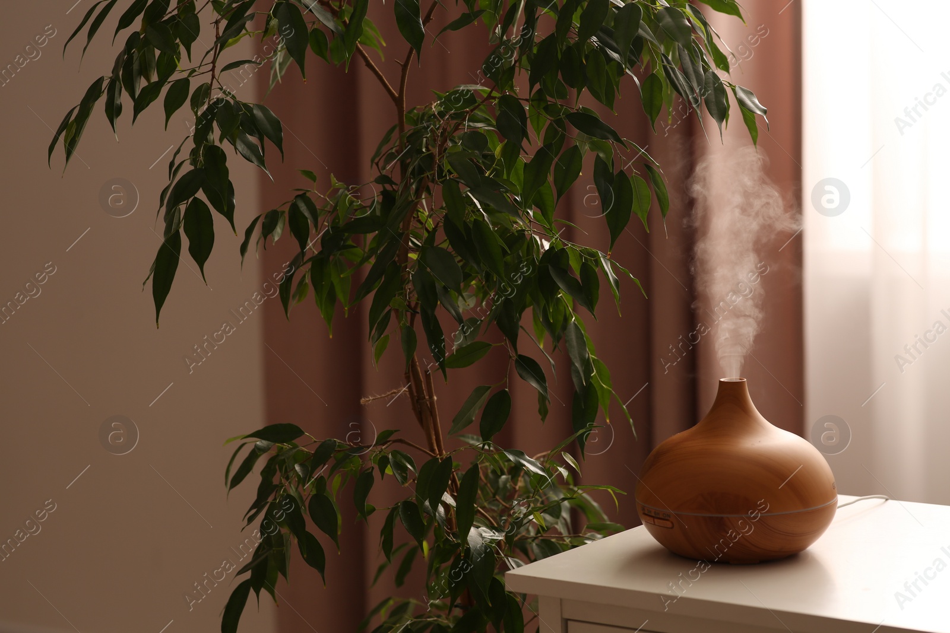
The width across the wooden aroma diffuser works out to 16.5 cm.
The green leaf at <165, 270> is at a depth of 113.3 cm.
The longest side of the green leaf at <165, 270> is approximately 8.1 cm.
Looking through the camera, the wooden aroma diffuser is about 112.3 cm away.
